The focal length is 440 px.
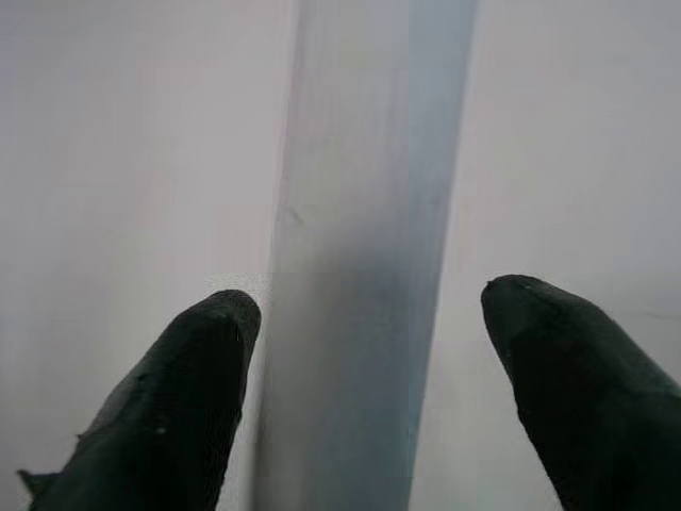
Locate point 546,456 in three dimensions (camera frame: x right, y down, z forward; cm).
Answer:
(3.4, 3.4, 7.4)

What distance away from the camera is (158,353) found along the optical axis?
0.072 meters

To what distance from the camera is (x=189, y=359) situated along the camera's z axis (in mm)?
71

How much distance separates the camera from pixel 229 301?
0.093m

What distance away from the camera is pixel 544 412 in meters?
0.073

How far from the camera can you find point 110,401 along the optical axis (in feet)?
0.217

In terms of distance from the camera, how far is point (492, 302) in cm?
9.6

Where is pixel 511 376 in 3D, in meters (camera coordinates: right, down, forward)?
(0.034, 0.024, 0.087)

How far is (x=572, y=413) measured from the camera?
67 mm

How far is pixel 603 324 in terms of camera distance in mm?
71

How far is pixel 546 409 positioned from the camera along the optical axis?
7.3 centimetres

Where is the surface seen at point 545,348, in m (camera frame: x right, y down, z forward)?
(0.035, 0.016, 0.075)
